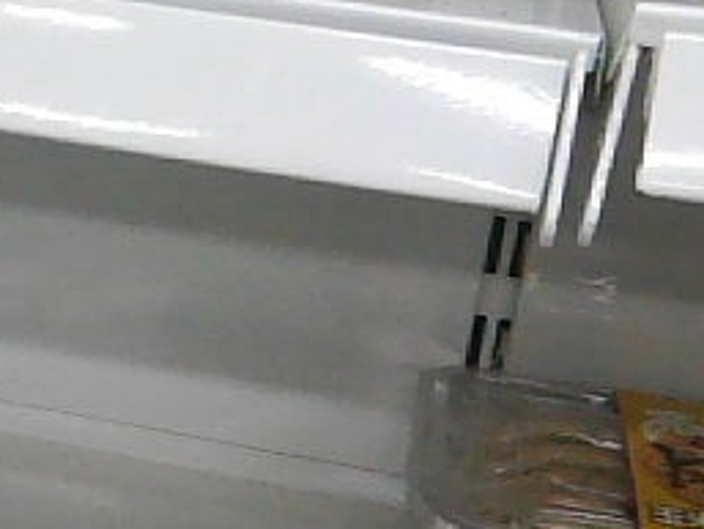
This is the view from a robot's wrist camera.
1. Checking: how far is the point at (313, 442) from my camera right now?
66.6 centimetres
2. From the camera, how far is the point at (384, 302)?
63.7 centimetres
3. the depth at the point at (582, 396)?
61.9 centimetres
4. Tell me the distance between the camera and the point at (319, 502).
65.8 centimetres
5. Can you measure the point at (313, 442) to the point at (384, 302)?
8.3 centimetres
